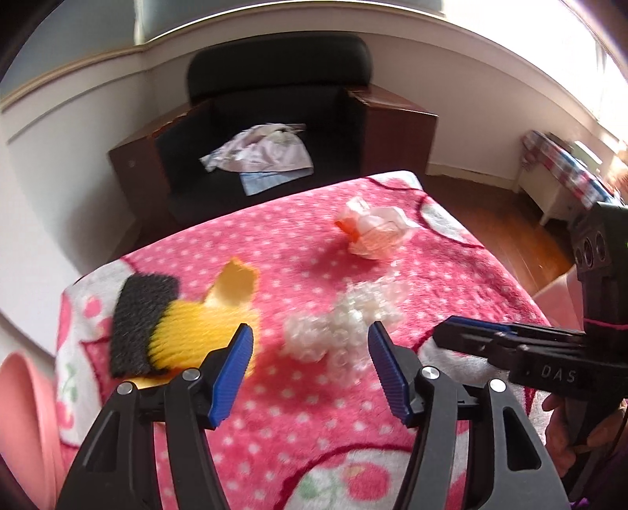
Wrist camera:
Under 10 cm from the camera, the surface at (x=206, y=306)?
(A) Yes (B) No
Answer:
B
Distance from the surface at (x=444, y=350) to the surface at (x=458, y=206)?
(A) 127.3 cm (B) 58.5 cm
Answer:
A
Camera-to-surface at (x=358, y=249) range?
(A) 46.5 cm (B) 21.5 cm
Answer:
B
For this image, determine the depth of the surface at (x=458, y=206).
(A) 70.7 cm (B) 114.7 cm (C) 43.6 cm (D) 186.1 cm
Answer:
B
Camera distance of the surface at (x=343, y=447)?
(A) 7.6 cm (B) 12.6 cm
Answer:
B
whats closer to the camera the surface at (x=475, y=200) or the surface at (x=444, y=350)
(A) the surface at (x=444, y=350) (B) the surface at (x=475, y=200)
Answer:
A
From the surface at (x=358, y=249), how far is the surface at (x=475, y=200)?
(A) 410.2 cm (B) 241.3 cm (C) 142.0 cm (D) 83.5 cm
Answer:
C
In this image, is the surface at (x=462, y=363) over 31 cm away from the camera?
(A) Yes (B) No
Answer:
B
